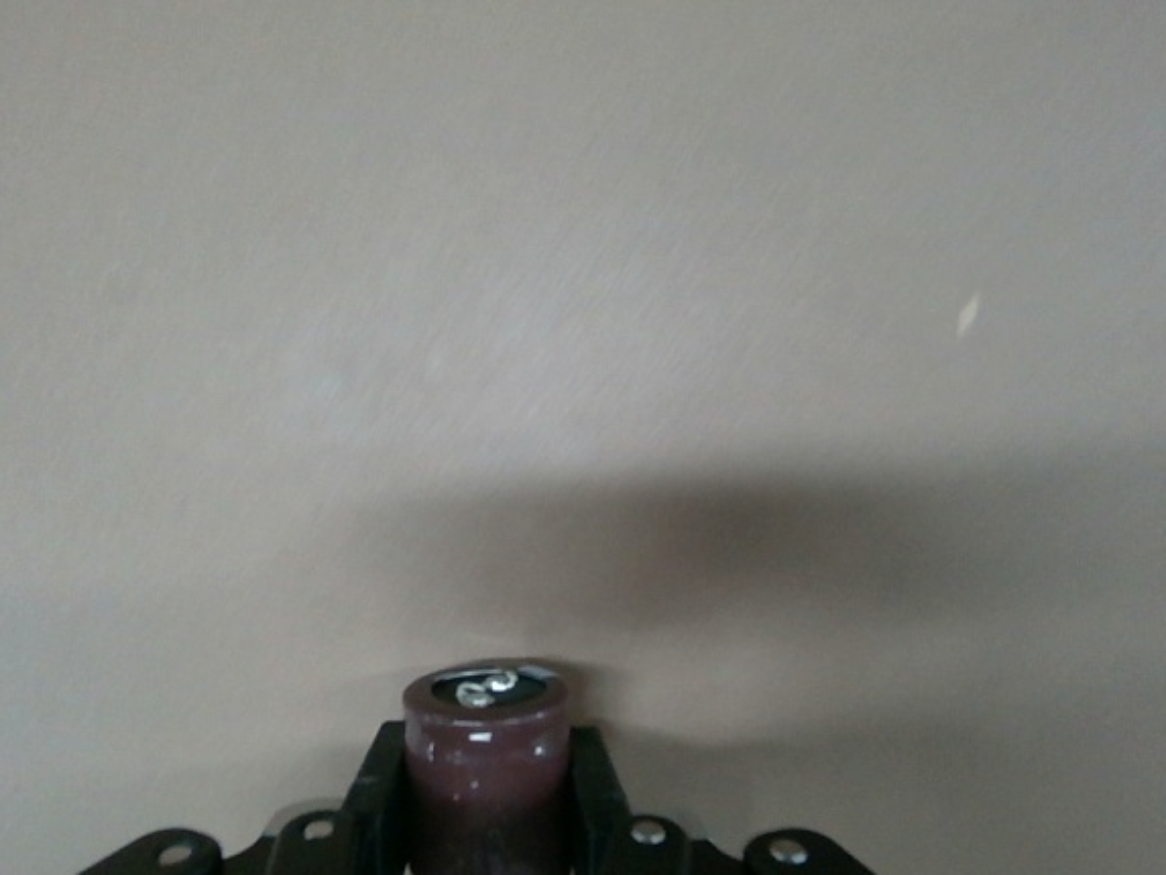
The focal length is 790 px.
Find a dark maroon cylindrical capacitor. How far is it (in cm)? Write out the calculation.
Pixel: (487, 727)
Edge pixels: (413, 820), (565, 818)
Size in the image = √((565 − 413)² + (820 − 818)²) = 152 px
Real size ≈ 2.6 cm
Distance = focal length × real size / size in the image = 790 × 2.6 / 152 = 13.5 cm
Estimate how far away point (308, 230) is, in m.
0.163
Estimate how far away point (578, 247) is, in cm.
15.6
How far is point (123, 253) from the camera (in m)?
0.169
